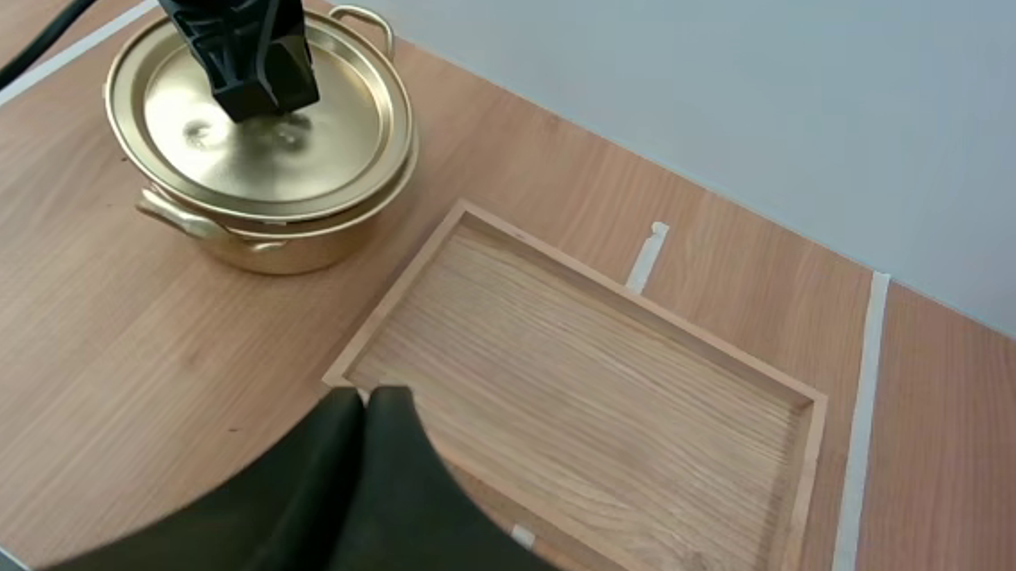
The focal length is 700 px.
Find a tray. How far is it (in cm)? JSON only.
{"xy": [430, 303], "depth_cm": 43.1}
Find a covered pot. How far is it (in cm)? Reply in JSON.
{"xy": [269, 231], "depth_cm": 36.8}
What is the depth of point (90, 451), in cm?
35.3
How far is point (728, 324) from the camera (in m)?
0.470
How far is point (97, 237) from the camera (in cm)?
43.0
